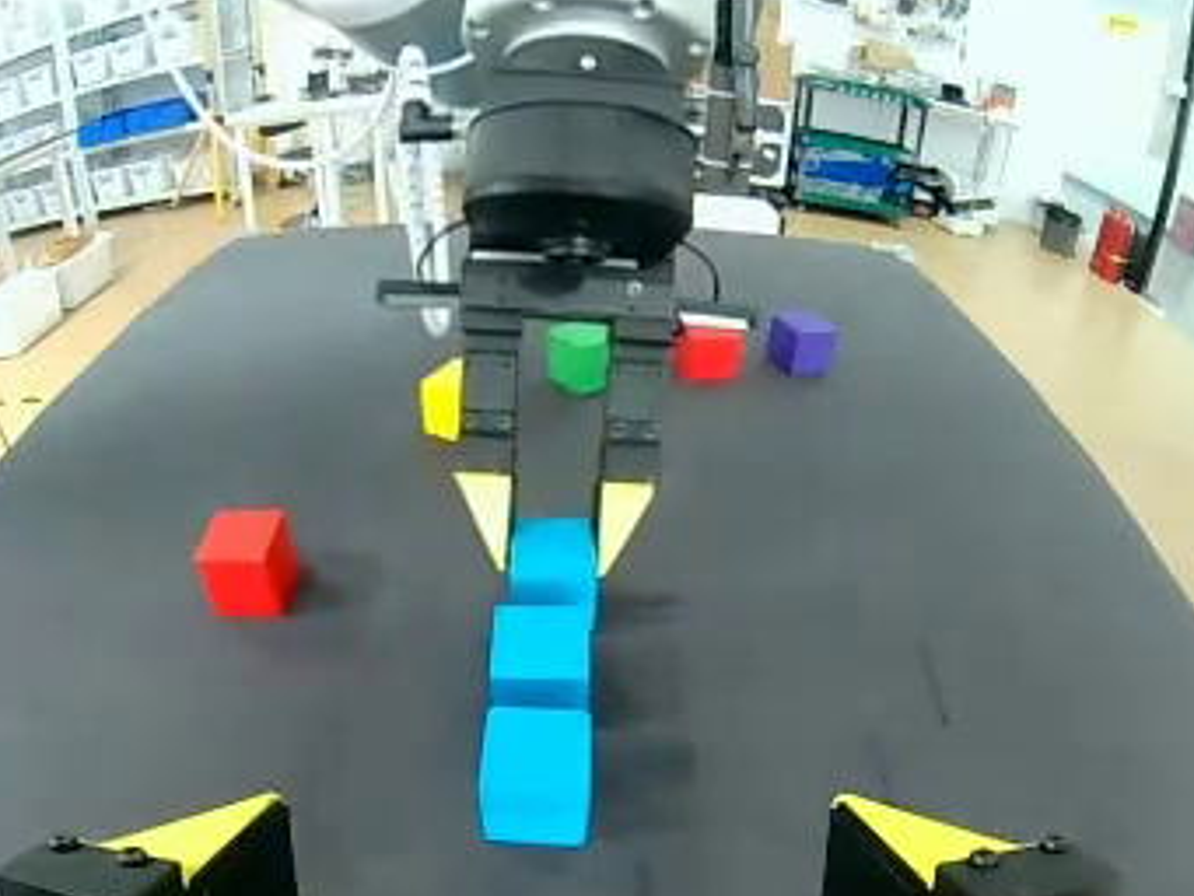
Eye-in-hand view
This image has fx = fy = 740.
If the lens is focused on the red cube seen at <250, 554>, should I tell the photographer to turn the focus nearer or farther to sharpen the green cube seen at <575, 344>?
Answer: farther
From the camera's view, a person staring at the blue cube seen at <537, 764> hears 'look at the purple cube seen at <800, 337>'. Which way do they turn, left or right?
Answer: right
Suppose a bug flipped the camera feed horizontally. Would the purple cube seen at <800, 337> then show up to the left or right of the blue cube seen at <537, 764>?
Answer: left
Which side of the red cube seen at <250, 554> would you tap to send it away from the middle of the picture, left or right?
Answer: right
For the green cube seen at <575, 344> and the blue cube seen at <537, 764> to be equally far from the camera by moving only the green cube seen at <575, 344>, should the green cube seen at <575, 344> go toward the camera or away from the camera?
Answer: toward the camera
If the gripper were directly over the red cube seen at <250, 554> but should be over the green cube seen at <575, 344>, which way should it shift to correct the error, right or left?
Answer: right
